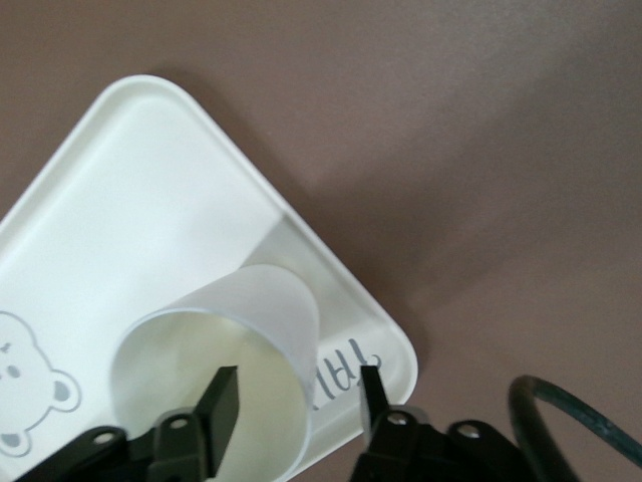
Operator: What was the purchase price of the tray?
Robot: The price of the tray cannot be determined from the photo.
Operator: What side-to-side motion aligns the claw with the cup at pixel (263, 306), in inches?
Robot: left by 0.5
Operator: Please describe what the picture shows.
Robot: The picture shows a white cup on a white tray decorated with a cartoon bear, resting on a brown surface, with black gripper fingers and a dark cable at the lower edge.
Operator: What's the end-effector-frame vertical offset between the gripper's line and the cup at pixel (263, 306), in inches?
Robot: up by 1.4
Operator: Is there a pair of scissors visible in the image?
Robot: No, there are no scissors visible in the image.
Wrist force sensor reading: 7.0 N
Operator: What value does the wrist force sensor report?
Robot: The wrist force sensor reports 7.0 N.
